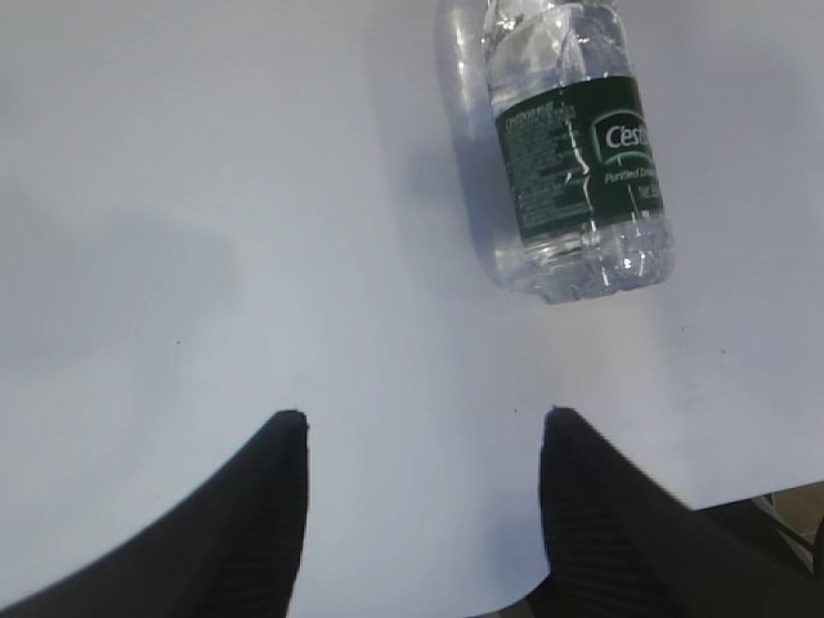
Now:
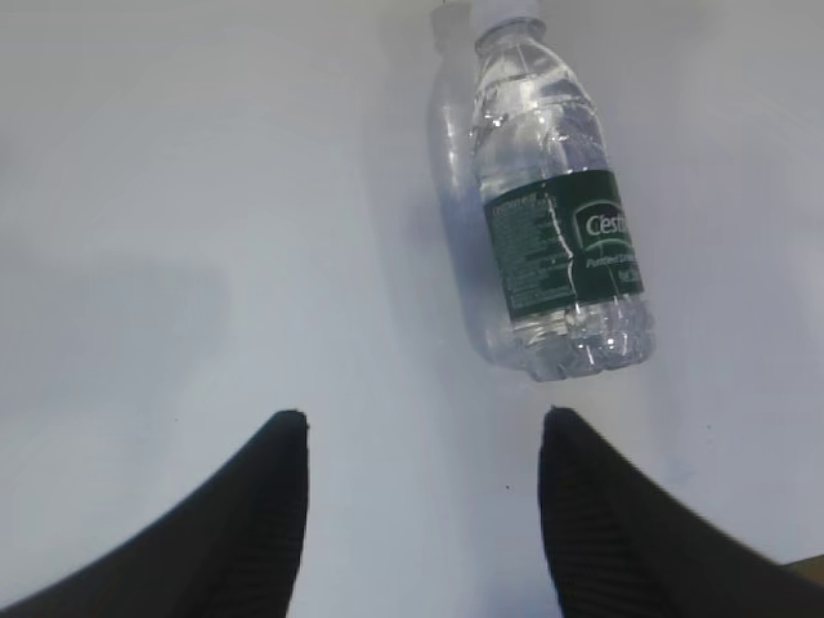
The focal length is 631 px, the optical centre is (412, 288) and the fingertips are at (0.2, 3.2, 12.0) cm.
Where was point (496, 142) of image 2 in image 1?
[510, 47]
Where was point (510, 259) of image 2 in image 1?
[523, 175]
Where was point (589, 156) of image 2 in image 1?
[610, 62]
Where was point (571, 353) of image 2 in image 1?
[585, 273]
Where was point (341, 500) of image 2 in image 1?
[348, 424]
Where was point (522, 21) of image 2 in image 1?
out of view
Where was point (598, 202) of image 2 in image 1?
[618, 112]
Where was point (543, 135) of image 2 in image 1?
[560, 40]
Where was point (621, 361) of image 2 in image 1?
[637, 281]
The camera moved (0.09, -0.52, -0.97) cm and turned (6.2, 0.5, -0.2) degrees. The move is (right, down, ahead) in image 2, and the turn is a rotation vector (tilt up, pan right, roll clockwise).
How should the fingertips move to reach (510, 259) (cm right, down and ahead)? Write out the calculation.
Match in image 1: (523, 175)
Lens distortion: small
Corrected for the turn = (523, 175) rotated by (-6.2, -0.5, 0.2) degrees = (516, 245)
Shift in y = 245 − 259 = -14 px
Pixels from centre = 245 − 288 = -43 px
Depth = (focal length × move down − pixels from centre × move ahead) / shift = (631 × (-0.52) − (-43) × (-0.97)) / (-14) = (-328.12 − 41.71) / (-14) = -369.83 / (-14) = 26.4 cm
Right of the camera = (x − centre x) × depth / focal length = (510 − 412) × 26.4 / 631 = 4.1 cm
Down from the camera = (y − centre y) × depth / focal length = (259 − 288) × 26.4 / 631 = -1.2 cm
Offset = (right, down, depth) − fingertips = (4.1, -1.2, 26.4) − (0.2, 3.2, 12.0) = (3.9, -4.4, 14.4) cm
Would the fingertips close on that exact spot? no
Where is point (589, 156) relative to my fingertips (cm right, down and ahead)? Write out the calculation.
Match in image 1: (610, 62)
Lens distortion: small
Corrected for the turn = (610, 62) rotated by (-6.2, -0.5, 0.2) degrees = (598, 138)
Shift in y = 138 − 156 = -18 px
Pixels from centre = 138 − 288 = -150 px
Depth = (focal length × move down − pixels from centre × move ahead) / shift = (631 × (-0.52) − (-150) × (-0.97)) / (-18) = (-328.12 − 145.5) / (-18) = -473.62 / (-18) = 26.3 cm
Right of the camera = (x − centre x) × depth / focal length = (589 − 412) × 26.3 / 631 = 7.4 cm
Down from the camera = (y − centre y) × depth / focal length = (156 − 288) × 26.3 / 631 = -5.5 cm
Offset = (right, down, depth) − fingertips = (7.4, -5.5, 26.3) − (0.2, 3.2, 12.0) = (7.2, -8.7, 14.3) cm
Would the fingertips close on that exact spot? no
